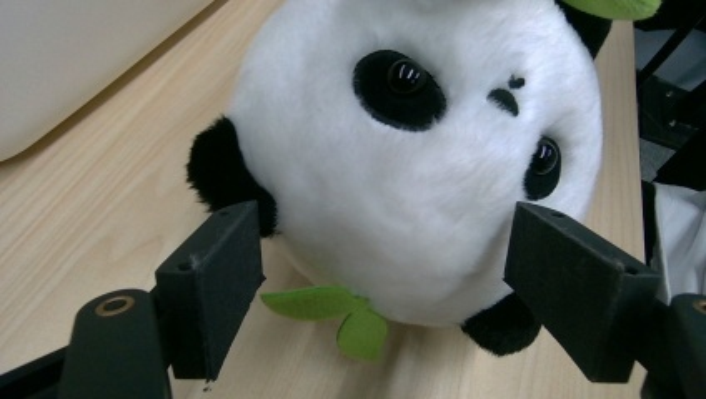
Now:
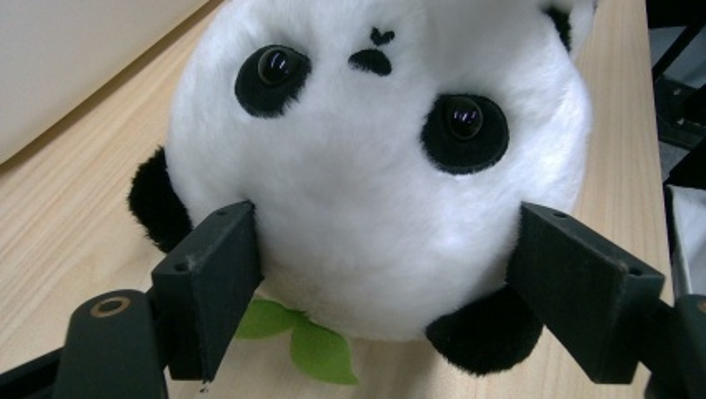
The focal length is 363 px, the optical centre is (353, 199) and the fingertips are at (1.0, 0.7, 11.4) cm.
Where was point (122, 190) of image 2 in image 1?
[136, 177]
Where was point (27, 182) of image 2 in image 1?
[46, 168]
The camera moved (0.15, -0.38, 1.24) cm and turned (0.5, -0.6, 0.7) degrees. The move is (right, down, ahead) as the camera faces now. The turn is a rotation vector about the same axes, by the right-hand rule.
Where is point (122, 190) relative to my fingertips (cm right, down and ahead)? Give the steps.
Same point in image 1: (136, 177)
Lens distortion: small
With the camera's turn undone = (136, 177) rotated by (-0.5, 0.6, -0.7) degrees = (141, 183)
Shift in x = 141 - 122 = 19 px
Pixels from centre = 141 - 353 = -212 px
Depth = (focal length * move right - pixels from centre * move ahead) / shift = (363 * 0.15 - (-212) * 1.24) / 19 = (54.45 - (-262.88)) / 19 = 317.33 / 19 = 16.7 cm
Right of the camera = (x - centre x) * depth / focal length = (122 - 353) * 16.7 / 363 = -10.6 cm
Down from the camera = (y - centre y) * depth / focal length = (190 - 199) * 16.7 / 363 = -0.4 cm
Offset = (right, down, depth) - fingertips = (-10.6, -0.4, 16.7) - (1.0, 0.7, 11.4) = (-11.6, -1.1, 5.3) cm
Between the fingers? no
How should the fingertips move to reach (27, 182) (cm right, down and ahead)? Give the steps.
Same point in image 1: (46, 168)
Lens distortion: small
With the camera's turn undone = (46, 168) rotated by (-0.5, 0.6, -0.7) degrees = (52, 175)
Shift in x = 52 - 27 = 25 px
Pixels from centre = 52 - 353 = -301 px
Depth = (focal length * move right - pixels from centre * move ahead) / shift = (363 * 0.15 - (-301) * 1.24) / 25 = (54.45 - (-373.24)) / 25 = 427.69 / 25 = 17.1 cm
Right of the camera = (x - centre x) * depth / focal length = (27 - 353) * 17.1 / 363 = -15.4 cm
Down from the camera = (y - centre y) * depth / focal length = (182 - 199) * 17.1 / 363 = -0.8 cm
Offset = (right, down, depth) - fingertips = (-15.4, -0.8, 17.1) - (1.0, 0.7, 11.4) = (-16.4, -1.5, 5.7) cm
Between the fingers? no
